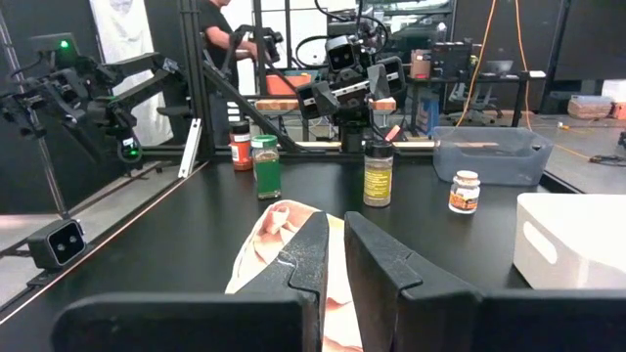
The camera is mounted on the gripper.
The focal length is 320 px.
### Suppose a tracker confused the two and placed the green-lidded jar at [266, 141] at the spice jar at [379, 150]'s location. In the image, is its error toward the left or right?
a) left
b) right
b

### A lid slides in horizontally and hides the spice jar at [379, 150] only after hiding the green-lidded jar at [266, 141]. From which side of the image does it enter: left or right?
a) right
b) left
b

